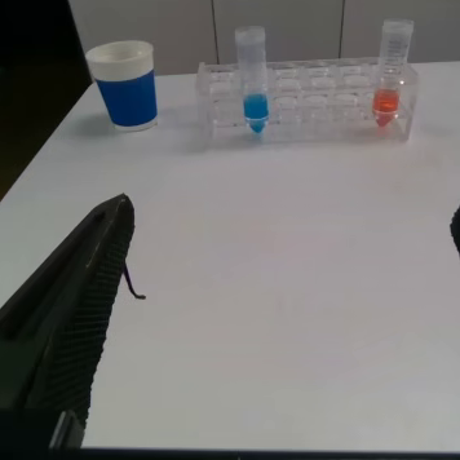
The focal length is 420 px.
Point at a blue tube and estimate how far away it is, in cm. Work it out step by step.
Pixel: (253, 84)
Endpoints: (249, 26), (256, 134)
Size in the image = √((256 - 249)² + (134 - 26)²) = 108 px
Real size ≈ 11.3 cm
Distance = focal length · real size / size in the image = 420 · 11.3 / 108 = 43.9 cm
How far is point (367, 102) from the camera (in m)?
0.464
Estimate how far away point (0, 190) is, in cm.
184.5
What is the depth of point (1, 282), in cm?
34.0
